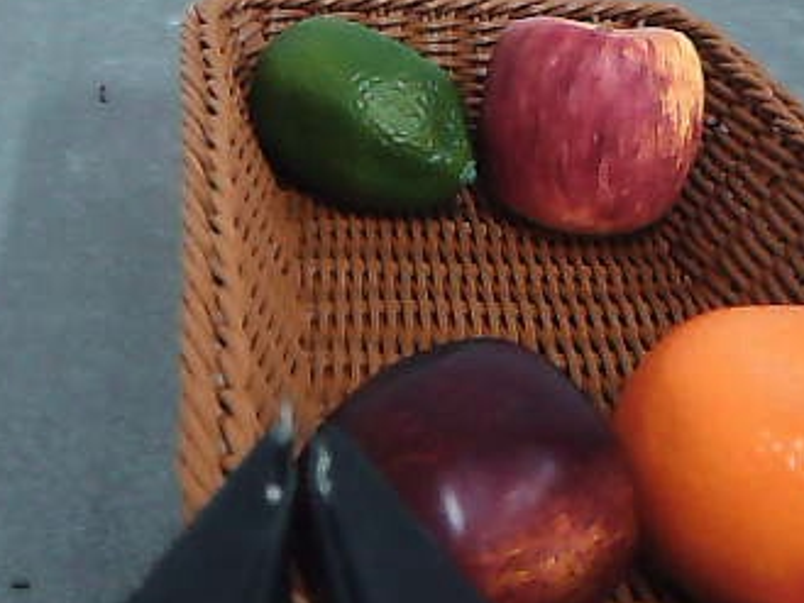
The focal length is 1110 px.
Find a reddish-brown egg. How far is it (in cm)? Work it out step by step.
Position in the image: (502, 477)
Edges: (414, 356), (613, 585)
Size in the image = √((613 - 414)² + (585 - 356)²) = 303 px
Physical size ≈ 5.7 cm
Distance from the camera = focal length · physical size / size in the image = 1110 · 5.7 / 303 = 20.9 cm
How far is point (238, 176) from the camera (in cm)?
30.7
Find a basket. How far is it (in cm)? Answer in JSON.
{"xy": [235, 247], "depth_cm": 26.3}
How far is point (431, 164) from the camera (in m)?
0.354
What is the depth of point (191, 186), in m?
0.288
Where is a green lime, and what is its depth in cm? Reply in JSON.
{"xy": [360, 113], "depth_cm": 35.3}
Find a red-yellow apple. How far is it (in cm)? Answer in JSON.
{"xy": [592, 123], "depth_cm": 33.8}
